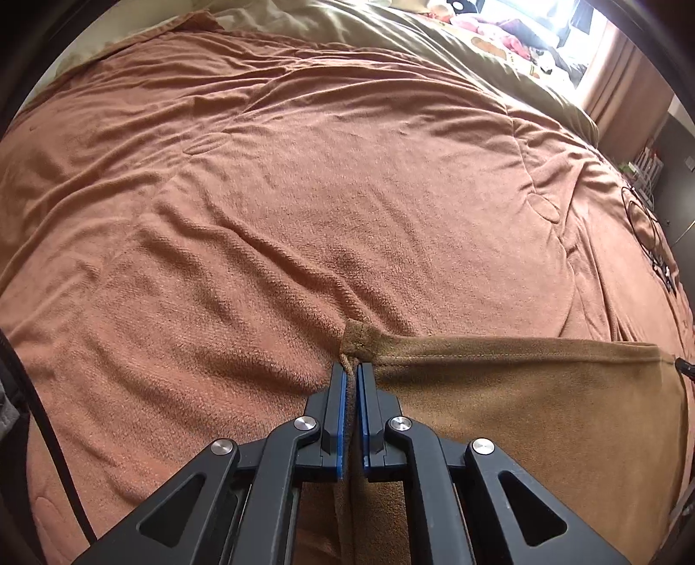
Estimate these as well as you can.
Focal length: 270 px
- viewer distance to the spot at <319, 307>: 13.6 centimeters
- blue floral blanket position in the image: blue floral blanket not visible
- depth reading for the spot at <182, 365>: 11.5 centimeters
- depth to the orange blanket at pixel <304, 196>: 18.6 centimeters
